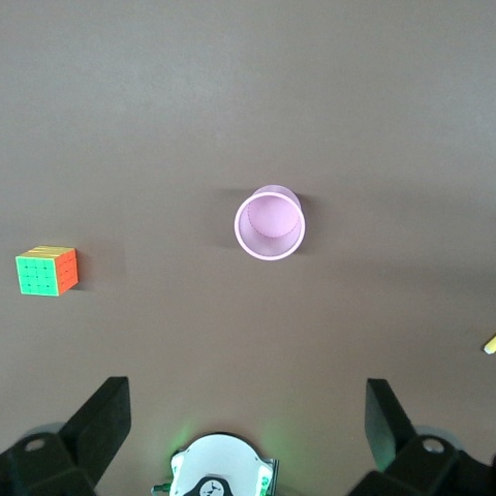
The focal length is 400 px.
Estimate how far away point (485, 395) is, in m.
0.67
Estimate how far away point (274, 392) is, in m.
0.69
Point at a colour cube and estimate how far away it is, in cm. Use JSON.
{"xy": [47, 268], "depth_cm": 58.7}
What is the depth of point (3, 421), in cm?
74.6
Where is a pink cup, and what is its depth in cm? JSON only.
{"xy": [269, 221], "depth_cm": 59.9}
